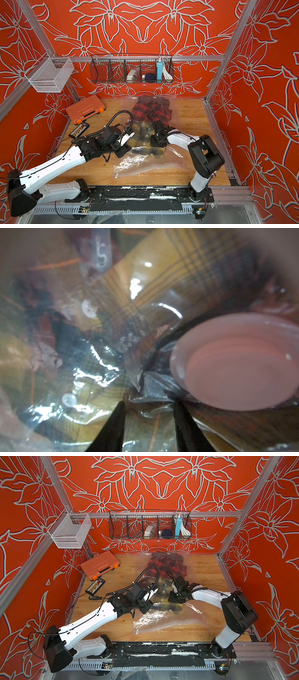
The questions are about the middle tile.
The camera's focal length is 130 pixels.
Find the depth of the surface at (111, 421). I need it in millimetres. Just the number.
74
Find the depth of the surface at (126, 276). I need it in millimetres. Just the number.
64
Find the depth of the surface at (127, 278). I need it in millimetres. Just the number.
64
Find the depth of the surface at (117, 437). I need it in millimetres. Just the number.
75
Find the depth of the surface at (72, 293). I need it in millimetres. Just the number.
74
